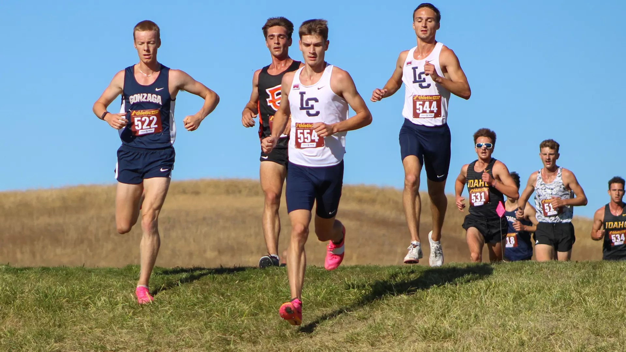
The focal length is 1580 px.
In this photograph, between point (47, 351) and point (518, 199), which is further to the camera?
point (518, 199)

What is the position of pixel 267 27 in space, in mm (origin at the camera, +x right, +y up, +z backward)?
(-640, 2070, -22000)

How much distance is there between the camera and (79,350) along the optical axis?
15883 mm

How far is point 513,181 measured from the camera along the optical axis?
86.3 feet

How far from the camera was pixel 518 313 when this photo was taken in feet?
52.8

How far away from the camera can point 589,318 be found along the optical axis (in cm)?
1566

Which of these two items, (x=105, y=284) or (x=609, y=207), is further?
(x=609, y=207)

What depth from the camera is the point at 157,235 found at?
57.6 feet

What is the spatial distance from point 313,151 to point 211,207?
4527cm

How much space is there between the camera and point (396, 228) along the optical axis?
189ft

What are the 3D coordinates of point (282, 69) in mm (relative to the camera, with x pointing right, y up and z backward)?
(-430, 1482, -21969)

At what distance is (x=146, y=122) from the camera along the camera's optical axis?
58.5 feet

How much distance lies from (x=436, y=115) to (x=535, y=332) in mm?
6290

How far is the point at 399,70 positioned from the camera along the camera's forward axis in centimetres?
2136

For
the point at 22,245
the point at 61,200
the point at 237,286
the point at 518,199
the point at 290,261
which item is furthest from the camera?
the point at 61,200

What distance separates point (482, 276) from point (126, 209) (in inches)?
174

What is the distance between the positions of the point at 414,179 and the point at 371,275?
1471 millimetres

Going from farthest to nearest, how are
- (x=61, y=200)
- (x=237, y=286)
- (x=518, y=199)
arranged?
(x=61, y=200) → (x=518, y=199) → (x=237, y=286)

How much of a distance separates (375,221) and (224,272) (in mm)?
38022

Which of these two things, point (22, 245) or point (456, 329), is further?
point (22, 245)

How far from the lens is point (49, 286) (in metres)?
19.2

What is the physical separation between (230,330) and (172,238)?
37.8 metres

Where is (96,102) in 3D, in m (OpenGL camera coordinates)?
(-2.52, 0.86, -18.31)
